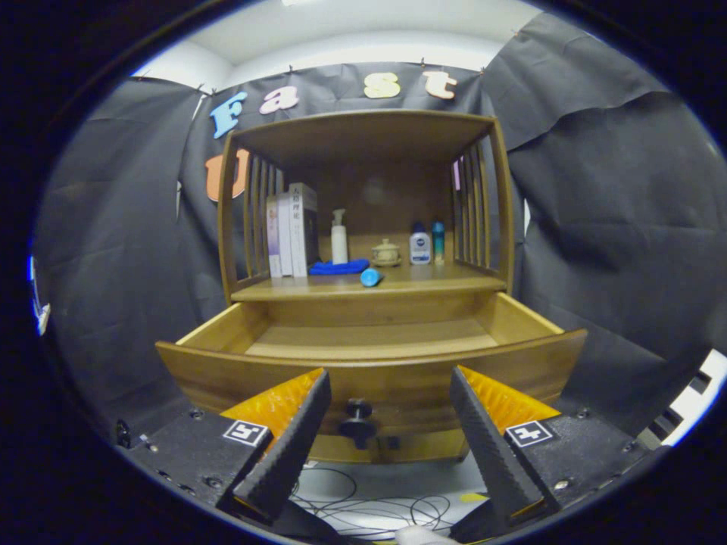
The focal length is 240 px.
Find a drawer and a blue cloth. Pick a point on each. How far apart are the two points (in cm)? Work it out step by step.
Drawer: at (391, 343), depth ≈ 44.8 cm
Blue cloth: at (357, 266), depth ≈ 62.9 cm
Gap in the image plane ≈ 19.9 cm
Depth gap = 62.9 - 44.8 = 18.1 cm
Total distance = sqrt(gap in the image plane^2 + depth gap^2) = sqrt(19.9^2 + 18.1^2) = 26.9 cm
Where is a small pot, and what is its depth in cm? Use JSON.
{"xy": [387, 258], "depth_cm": 68.5}
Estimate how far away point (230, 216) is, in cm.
39.3
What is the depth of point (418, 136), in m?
0.493
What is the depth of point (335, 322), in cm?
53.4
